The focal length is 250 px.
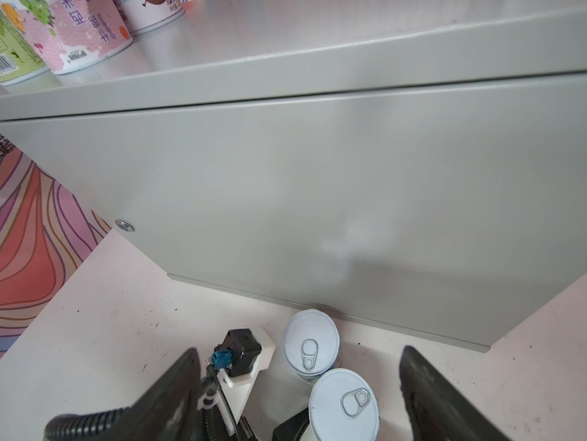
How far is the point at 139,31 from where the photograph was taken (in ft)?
0.79

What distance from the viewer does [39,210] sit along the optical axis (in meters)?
0.57

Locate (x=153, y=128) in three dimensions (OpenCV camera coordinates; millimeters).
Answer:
(-105, -65, 186)

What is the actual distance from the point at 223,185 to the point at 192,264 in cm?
23.4

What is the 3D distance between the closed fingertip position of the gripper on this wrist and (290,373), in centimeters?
30.2

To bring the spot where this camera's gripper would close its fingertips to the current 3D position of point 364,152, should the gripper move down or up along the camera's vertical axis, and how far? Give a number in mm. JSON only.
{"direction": "up", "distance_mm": 88}

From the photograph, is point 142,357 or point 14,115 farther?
point 142,357

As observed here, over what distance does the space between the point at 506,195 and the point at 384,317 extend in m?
0.23

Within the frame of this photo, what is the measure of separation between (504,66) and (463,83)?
0.045ft

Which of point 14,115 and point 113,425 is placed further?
point 14,115

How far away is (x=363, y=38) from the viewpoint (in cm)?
10.8

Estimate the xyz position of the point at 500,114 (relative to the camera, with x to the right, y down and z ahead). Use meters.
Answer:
(0.094, -0.045, 0.111)

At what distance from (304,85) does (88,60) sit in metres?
0.20

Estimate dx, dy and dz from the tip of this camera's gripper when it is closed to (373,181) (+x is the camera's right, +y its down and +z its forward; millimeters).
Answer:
(53, -74, 68)

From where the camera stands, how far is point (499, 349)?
0.31 metres

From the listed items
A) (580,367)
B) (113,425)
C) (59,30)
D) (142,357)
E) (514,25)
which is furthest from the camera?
(142,357)

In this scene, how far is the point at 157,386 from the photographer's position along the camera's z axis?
0.245ft

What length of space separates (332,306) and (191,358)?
11.56 inches

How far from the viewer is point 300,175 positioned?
0.18 m

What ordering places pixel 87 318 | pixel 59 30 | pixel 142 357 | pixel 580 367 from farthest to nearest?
pixel 87 318, pixel 142 357, pixel 580 367, pixel 59 30

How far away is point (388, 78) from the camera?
0.11 meters

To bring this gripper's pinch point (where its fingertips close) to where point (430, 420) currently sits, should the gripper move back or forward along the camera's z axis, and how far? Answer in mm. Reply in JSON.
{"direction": "back", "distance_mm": 19}

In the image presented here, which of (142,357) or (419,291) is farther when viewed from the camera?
(142,357)

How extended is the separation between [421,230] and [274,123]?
0.424ft

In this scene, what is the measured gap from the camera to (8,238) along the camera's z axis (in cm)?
52.7

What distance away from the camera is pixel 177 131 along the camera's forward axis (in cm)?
18.2

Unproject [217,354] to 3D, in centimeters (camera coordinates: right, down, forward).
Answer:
(-7.8, 12.8, 25.4)
